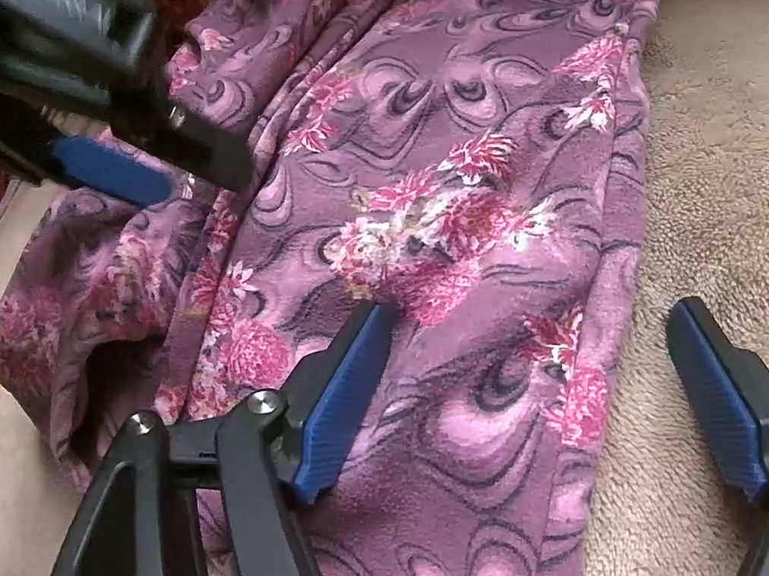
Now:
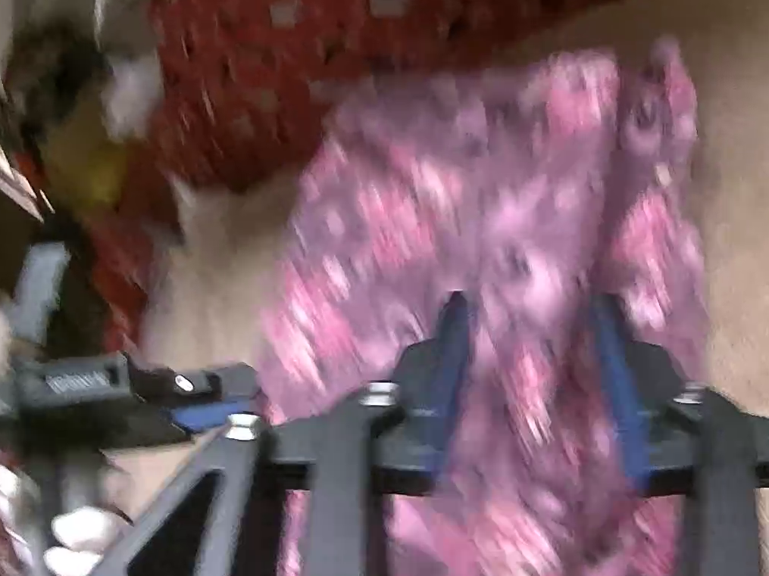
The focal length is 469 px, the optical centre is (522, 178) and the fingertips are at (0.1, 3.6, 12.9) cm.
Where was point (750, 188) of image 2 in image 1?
[701, 75]
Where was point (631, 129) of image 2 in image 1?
[586, 12]
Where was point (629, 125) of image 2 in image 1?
[586, 9]
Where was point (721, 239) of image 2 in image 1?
[669, 103]
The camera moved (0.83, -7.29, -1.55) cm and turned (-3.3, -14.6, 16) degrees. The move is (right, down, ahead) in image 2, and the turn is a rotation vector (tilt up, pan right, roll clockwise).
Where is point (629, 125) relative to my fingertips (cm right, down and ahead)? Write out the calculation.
Match in image 1: (586, 9)
Lens distortion: small
Without the rotation = (586, 9) rotated by (3.3, 14.6, -16) degrees = (657, -62)
Disparity in y = -62 - 125 = -187 px
Pixels from centre = -62 - 178 = -240 px
Depth = (focal length * move down - pixels from centre * move ahead) / disparity = (469 * (-7.29) - (-240) * (-1.55)) / (-187) = (-3419.01 - 372) / (-187) = -3791.01 / (-187) = 20.3 cm
Right of the camera ≈ 4.8 cm
Down from the camera ≈ -2.3 cm
Offset = (right, down, depth) - fingertips = (4.8, -2.3, 20.3) - (0.1, 3.6, 12.9) = (4.7, -5.9, 7.4) cm
Between the fingers? no
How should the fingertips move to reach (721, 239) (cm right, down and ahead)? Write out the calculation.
Match in image 1: (669, 103)
Lens distortion: small
Without the rotation = (669, 103) rotated by (3.3, 14.6, -16) degrees = (781, 4)
Disparity in y = 4 - 239 = -235 px
Pixels from centre = 4 - 178 = -174 px
Depth = (focal length * move down - pixels from centre * move ahead) / disparity = (469 * (-7.29) - (-174) * (-1.55)) / (-235) = (-3419.01 - 269.7) / (-235) = -3688.71 / (-235) = 15.7 cm
Right of the camera ≈ 7.2 cm
Down from the camera ≈ 2.2 cm
Offset = (right, down, depth) - fingertips = (7.2, 2.2, 15.7) - (0.1, 3.6, 12.9) = (7.1, -1.4, 2.8) cm
Between the fingers? no
